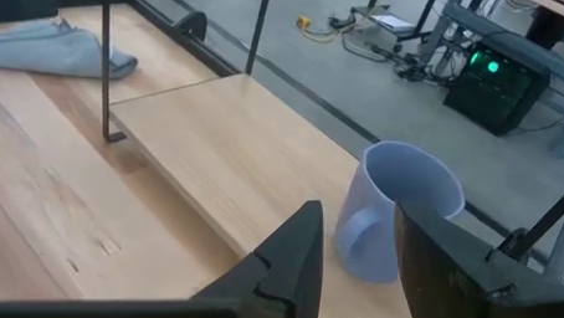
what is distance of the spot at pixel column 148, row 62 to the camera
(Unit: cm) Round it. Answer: 61 centimeters
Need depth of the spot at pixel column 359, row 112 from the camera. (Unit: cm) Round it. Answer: 235 centimeters
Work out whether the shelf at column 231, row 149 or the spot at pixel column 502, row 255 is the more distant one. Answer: The shelf at column 231, row 149
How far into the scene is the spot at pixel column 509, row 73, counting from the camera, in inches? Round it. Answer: 95 inches
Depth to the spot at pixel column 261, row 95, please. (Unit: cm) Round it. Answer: 53 centimeters
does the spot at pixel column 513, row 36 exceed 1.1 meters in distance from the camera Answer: Yes
